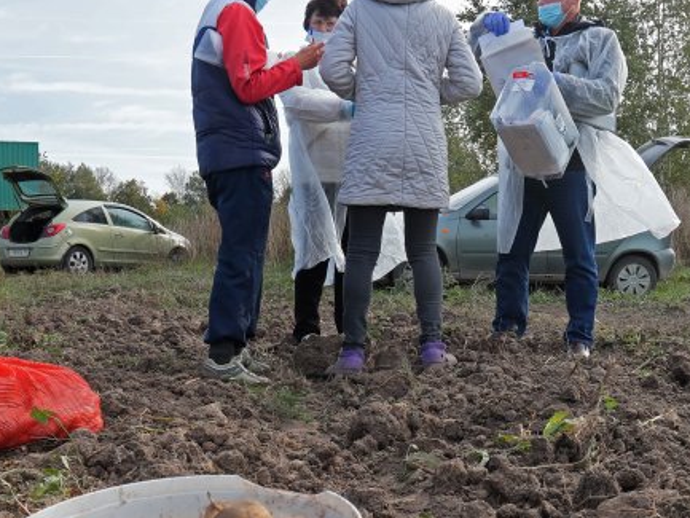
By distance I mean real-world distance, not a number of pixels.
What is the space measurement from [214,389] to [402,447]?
982 millimetres

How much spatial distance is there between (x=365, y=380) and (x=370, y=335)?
1.53 meters

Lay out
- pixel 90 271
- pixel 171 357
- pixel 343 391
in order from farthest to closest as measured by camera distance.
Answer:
1. pixel 90 271
2. pixel 171 357
3. pixel 343 391

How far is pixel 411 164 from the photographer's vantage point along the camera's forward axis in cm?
371

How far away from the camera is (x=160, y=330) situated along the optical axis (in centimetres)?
524

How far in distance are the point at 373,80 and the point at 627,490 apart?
2064 millimetres

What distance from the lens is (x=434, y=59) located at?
3858mm

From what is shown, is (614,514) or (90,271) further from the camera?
(90,271)

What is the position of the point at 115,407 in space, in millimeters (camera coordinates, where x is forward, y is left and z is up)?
(3057, 816, -527)

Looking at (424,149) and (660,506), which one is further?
(424,149)

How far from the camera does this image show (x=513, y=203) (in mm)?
4541

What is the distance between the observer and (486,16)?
4281 millimetres

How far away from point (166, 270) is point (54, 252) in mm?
1916

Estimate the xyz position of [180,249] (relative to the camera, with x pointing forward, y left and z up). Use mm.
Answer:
(14174, 2683, 157)

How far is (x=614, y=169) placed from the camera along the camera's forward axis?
4.76 metres

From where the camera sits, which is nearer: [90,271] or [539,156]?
[539,156]

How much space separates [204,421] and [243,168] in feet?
3.84

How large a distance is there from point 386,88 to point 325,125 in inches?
30.6

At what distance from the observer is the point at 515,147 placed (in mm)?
4015

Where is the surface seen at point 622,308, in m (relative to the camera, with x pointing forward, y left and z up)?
(7.66, -2.37, -0.43)

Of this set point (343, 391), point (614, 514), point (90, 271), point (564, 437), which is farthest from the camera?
point (90, 271)

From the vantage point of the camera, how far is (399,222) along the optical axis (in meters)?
5.82

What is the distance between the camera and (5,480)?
2337mm
